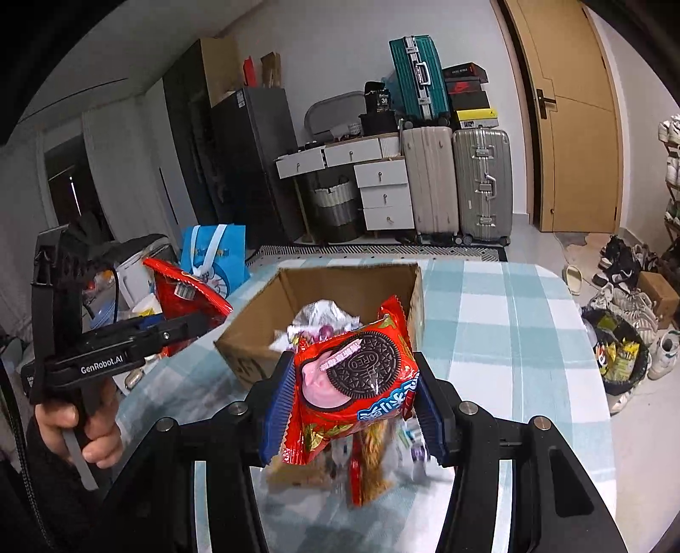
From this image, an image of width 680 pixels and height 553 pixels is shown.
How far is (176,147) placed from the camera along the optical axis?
2.158m

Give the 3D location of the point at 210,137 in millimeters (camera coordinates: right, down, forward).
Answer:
(-1526, -1689, 2119)

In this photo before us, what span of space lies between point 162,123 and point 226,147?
1.402 m

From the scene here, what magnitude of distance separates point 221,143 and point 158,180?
1.469 m

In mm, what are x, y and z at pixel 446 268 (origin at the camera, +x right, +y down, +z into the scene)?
(195, -55, 519)

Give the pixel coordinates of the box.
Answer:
(264,314)

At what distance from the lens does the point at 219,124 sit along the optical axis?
190.9 cm

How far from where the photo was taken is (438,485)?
18.9 cm

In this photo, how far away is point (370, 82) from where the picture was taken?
1435mm

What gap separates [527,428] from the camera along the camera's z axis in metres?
0.064

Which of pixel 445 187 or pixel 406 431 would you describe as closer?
pixel 406 431

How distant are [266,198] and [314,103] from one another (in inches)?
50.70

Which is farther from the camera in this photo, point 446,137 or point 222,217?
point 222,217

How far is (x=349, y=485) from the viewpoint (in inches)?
7.82

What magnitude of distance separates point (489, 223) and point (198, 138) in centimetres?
284.0

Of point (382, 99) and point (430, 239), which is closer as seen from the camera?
point (382, 99)

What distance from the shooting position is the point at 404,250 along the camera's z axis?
1876 millimetres

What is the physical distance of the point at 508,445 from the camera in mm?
62

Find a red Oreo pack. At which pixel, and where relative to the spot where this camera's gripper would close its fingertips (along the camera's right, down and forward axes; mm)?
[357,378], offset (1, -3, -29)

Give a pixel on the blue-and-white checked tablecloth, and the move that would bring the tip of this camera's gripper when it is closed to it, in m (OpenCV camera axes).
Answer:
(502, 323), offset (0.227, 0.007, 0.222)
